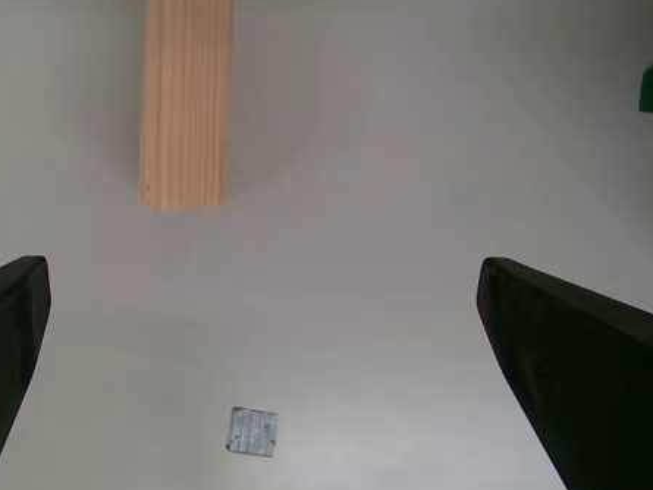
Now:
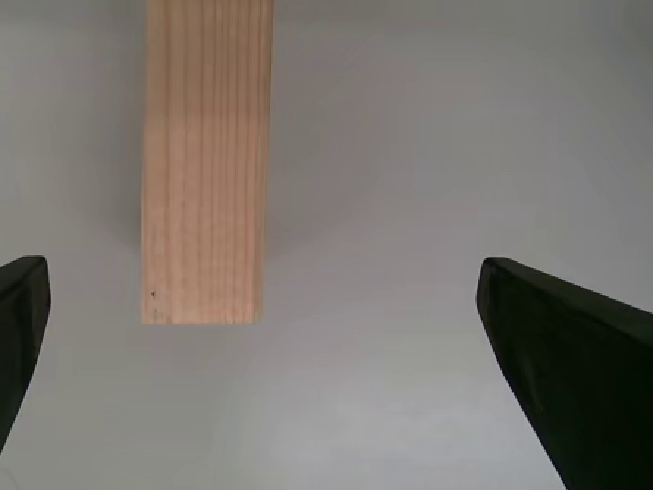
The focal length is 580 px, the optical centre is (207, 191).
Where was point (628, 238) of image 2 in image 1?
[508, 180]
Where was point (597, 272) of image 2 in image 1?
[487, 206]
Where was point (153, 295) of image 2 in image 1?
[147, 188]
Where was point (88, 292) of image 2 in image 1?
[97, 219]
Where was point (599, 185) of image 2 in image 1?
[485, 139]
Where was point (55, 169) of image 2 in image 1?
[73, 124]
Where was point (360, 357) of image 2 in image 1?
[307, 272]
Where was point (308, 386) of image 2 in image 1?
[267, 295]
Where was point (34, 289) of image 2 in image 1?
on the gripper
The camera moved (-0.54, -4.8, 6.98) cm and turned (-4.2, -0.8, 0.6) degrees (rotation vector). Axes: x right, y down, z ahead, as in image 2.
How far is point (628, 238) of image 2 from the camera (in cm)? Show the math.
In image 1: (508, 180)
Lens distortion: too large to triangulate
Estimated depth ~ 22.5 cm
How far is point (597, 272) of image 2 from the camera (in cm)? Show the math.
In image 1: (487, 206)
Lens distortion: too large to triangulate
Estimated depth ~ 22.7 cm
